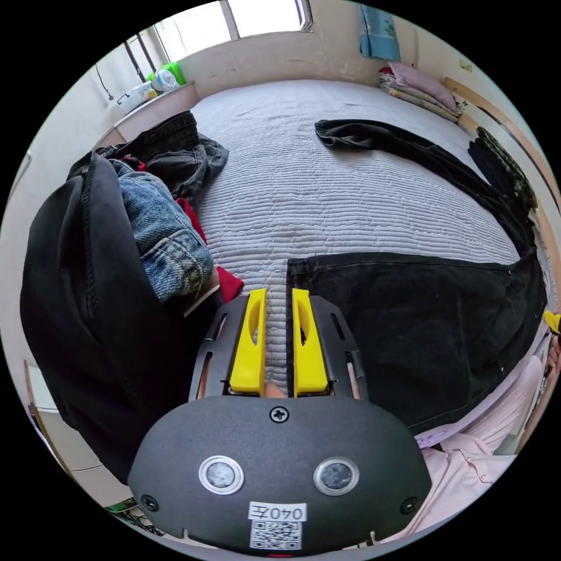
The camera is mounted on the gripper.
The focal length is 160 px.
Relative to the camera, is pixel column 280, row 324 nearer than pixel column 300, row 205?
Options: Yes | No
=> Yes
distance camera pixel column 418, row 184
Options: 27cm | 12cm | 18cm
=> 27cm
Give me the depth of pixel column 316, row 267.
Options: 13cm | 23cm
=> 23cm
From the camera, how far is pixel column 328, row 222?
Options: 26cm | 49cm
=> 26cm
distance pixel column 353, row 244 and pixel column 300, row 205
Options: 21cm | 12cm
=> 12cm
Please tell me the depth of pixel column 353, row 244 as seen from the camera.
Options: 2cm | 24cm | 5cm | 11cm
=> 24cm
